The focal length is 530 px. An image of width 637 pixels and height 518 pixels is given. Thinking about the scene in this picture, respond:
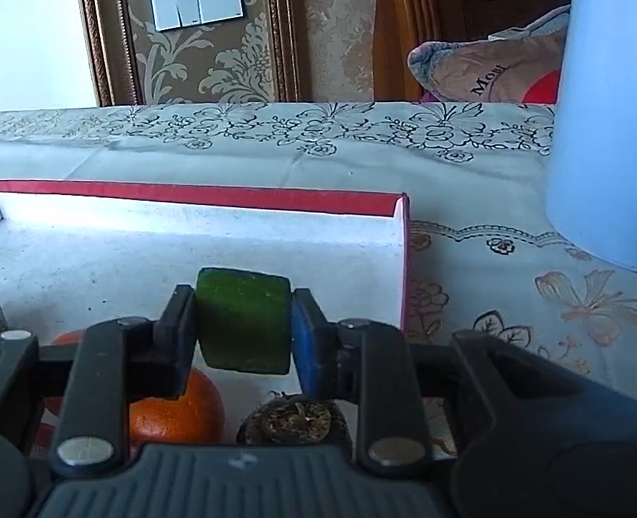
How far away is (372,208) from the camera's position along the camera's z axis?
1.041 ft

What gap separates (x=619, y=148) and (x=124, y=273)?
31.0 cm

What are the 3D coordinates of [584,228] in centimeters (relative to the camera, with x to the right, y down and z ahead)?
(17.1, -1.3, 31.2)

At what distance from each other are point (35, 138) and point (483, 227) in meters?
0.496

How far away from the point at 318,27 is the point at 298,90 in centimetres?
15.6

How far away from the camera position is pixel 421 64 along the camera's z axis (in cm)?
105.7

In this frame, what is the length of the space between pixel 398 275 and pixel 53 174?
345mm

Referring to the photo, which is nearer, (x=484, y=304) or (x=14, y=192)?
(x=484, y=304)

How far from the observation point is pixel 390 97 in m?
1.202

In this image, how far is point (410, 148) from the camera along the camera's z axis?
0.456 meters

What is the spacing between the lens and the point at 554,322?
0.260 metres

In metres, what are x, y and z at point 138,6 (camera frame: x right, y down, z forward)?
(-0.315, -0.447, 0.832)

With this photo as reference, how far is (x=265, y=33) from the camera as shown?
3.250 ft

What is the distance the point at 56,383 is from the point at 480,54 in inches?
42.96

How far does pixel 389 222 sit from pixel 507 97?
708 millimetres

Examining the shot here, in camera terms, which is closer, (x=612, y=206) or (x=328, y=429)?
(x=328, y=429)

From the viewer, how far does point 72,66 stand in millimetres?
839

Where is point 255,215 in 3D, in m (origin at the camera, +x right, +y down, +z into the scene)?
(-0.040, -0.027, 0.332)

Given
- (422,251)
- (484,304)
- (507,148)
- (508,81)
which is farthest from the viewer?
(508,81)

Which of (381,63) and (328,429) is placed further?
(381,63)

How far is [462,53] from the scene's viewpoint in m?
1.032

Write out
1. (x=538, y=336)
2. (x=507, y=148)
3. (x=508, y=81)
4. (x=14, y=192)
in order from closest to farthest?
(x=538, y=336)
(x=14, y=192)
(x=507, y=148)
(x=508, y=81)

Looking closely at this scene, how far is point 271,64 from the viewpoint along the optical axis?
1.029m
